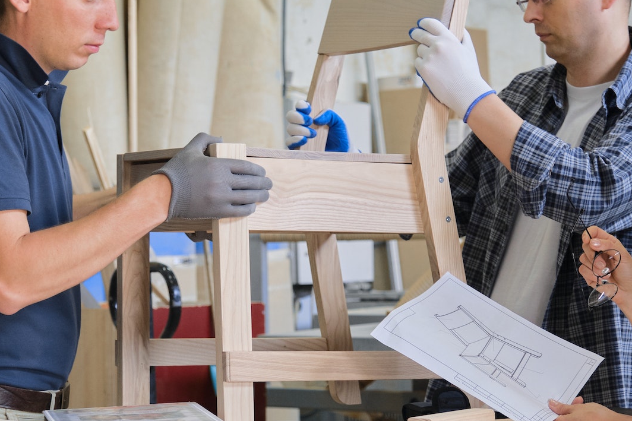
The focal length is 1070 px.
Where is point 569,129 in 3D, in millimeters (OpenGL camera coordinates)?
(482, 154, -2000)

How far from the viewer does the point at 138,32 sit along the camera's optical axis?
472 cm

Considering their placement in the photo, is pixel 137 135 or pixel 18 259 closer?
pixel 18 259

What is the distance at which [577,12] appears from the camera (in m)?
1.94

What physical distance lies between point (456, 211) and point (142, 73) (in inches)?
110

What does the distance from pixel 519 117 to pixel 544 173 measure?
110 millimetres

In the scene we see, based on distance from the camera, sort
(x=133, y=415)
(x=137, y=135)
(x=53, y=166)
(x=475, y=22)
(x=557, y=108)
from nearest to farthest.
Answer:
(x=133, y=415) < (x=53, y=166) < (x=557, y=108) < (x=137, y=135) < (x=475, y=22)

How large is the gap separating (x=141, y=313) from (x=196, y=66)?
306cm

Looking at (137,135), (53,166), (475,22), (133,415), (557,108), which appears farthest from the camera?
(475,22)

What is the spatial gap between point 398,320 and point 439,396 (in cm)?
21

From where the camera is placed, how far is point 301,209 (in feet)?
5.29

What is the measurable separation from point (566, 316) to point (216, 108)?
327 centimetres

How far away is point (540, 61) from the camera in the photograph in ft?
22.1

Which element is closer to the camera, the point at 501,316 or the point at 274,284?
the point at 501,316

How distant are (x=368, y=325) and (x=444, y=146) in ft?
6.85

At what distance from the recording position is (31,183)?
1.62m

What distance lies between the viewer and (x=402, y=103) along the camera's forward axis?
18.9ft

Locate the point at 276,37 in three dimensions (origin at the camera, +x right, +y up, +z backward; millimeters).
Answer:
(-187, 829, -5122)

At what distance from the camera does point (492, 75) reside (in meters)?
6.38

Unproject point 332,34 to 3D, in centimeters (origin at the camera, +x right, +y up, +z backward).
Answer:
(3, 32, -194)

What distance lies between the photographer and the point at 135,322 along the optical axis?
1804 millimetres

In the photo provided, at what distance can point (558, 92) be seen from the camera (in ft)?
6.71

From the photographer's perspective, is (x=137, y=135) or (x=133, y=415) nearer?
(x=133, y=415)
